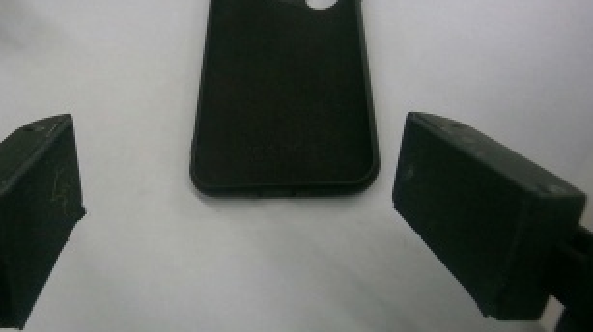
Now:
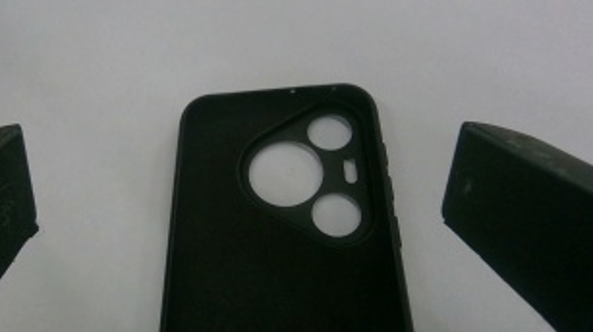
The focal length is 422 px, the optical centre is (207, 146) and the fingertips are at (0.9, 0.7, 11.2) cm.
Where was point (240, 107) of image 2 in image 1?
out of view
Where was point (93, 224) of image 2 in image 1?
[156, 27]
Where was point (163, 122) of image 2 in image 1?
out of view
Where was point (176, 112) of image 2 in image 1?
out of view
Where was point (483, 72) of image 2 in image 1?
out of view
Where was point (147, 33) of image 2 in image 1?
out of view
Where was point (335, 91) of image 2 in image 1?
out of view
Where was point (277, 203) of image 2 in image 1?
out of view
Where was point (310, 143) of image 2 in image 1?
out of view
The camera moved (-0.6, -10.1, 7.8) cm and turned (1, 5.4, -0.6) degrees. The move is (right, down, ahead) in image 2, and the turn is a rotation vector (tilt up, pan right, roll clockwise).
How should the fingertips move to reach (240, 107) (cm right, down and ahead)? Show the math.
Match in image 1: out of view, so can't triangulate
Depth by eye: about 18.2 cm
Right of the camera = (x - centre x) * depth / focal length = (240 - 207) * 18.2 / 422 = 1.4 cm
Down from the camera = (y - centre y) * depth / focal length = (107 - 146) * 18.2 / 422 = -1.7 cm
Offset = (right, down, depth) - fingertips = (1.4, -1.7, 18.2) - (0.9, 0.7, 11.2) = (0.5, -2.4, 7.0) cm
Between the fingers? no
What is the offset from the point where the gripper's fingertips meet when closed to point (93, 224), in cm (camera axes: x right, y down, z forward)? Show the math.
Match in image 1: (156, 27)
Lens distortion: small
Corrected for the turn = (156, 27) rotated by (-1, -5.4, 0.6) degrees = (117, 32)
Parallax in y = 32 - 224 = -192 px
Pixels from centre = 32 - 146 = -114 px
Depth = (focal length * move down - pixels from centre * move ahead) / parallax = (422 * (-10.1) - (-114) * 7.8) / (-192) = (-4262.2 - (-889.2)) / (-192) = -3373 / (-192) = 17.6 cm
Right of the camera = (x - centre x) * depth / focal length = (93 - 207) * 17.6 / 422 = -4.8 cm
Down from the camera = (y - centre y) * depth / focal length = (224 - 146) * 17.6 / 422 = 3.3 cm
Offset = (right, down, depth) - fingertips = (-4.8, 3.3, 17.6) - (0.9, 0.7, 11.2) = (-5.7, 2.6, 6.4) cm
Between the fingers? no
